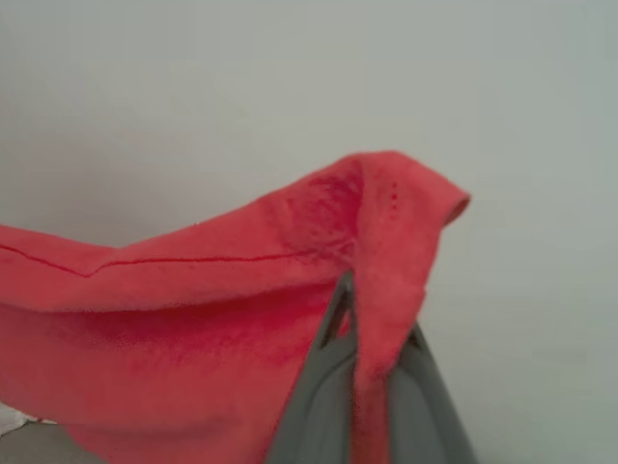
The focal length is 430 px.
point x=120, y=139 z distance from camera = 31.5 cm
point x=259, y=179 z distance from camera = 30.2 cm
point x=545, y=98 z distance from camera = 22.7 cm
point x=581, y=297 z distance from camera = 28.0 cm
point x=530, y=223 z distance from camera = 26.4 cm
point x=590, y=68 z distance from camera = 21.3 cm
point x=185, y=49 camera range = 27.0 cm
